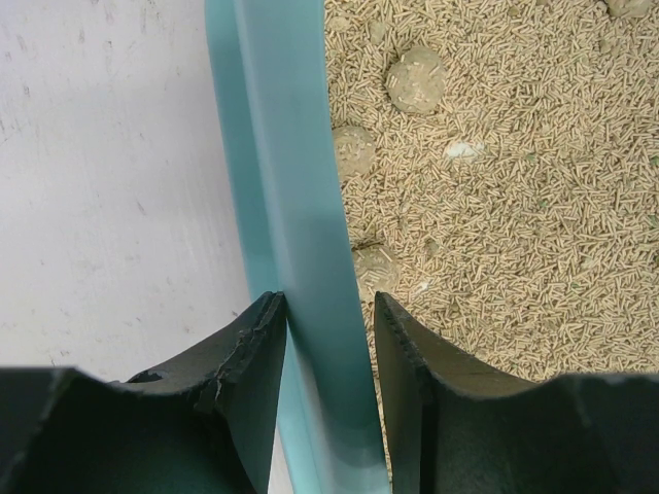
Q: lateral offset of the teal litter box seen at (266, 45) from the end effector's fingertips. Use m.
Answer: 0.015 metres to the left.
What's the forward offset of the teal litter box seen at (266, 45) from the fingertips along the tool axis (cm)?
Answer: 1.5 centimetres.
